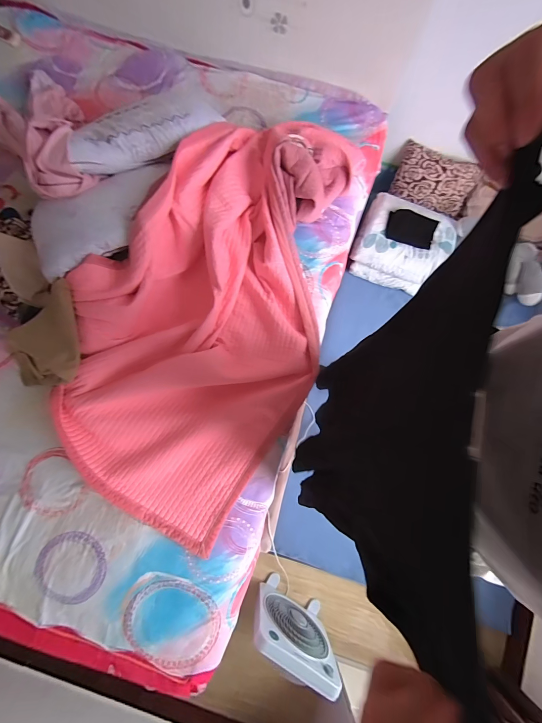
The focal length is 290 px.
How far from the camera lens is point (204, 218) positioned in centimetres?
103.1

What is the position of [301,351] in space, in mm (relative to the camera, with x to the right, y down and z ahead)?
(106, -37, 1020)

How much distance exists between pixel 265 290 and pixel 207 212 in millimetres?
339

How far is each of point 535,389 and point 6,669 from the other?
1.92 metres

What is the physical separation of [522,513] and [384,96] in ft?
6.03

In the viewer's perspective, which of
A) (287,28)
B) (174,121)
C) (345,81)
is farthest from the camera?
(345,81)

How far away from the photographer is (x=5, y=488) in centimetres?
93.2

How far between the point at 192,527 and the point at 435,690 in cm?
89.5

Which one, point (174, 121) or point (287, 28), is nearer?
point (174, 121)

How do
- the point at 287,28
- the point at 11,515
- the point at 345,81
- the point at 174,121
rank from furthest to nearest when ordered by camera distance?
1. the point at 345,81
2. the point at 287,28
3. the point at 174,121
4. the point at 11,515

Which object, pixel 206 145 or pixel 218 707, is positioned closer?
pixel 206 145

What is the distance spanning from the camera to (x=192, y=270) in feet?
3.51

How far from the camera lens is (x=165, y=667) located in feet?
2.76

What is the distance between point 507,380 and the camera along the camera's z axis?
301mm

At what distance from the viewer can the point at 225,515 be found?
2.998 feet

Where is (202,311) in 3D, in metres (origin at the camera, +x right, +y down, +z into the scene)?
(-0.262, -0.192, 1.104)

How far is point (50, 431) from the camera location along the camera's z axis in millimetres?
987

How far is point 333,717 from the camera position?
120.4cm

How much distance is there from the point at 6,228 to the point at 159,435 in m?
0.92

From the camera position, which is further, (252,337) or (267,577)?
(267,577)

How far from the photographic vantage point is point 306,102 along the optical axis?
1.29 meters

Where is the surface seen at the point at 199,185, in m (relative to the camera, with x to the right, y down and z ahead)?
(-0.264, -0.655, 1.073)

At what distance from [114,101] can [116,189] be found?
0.77 meters
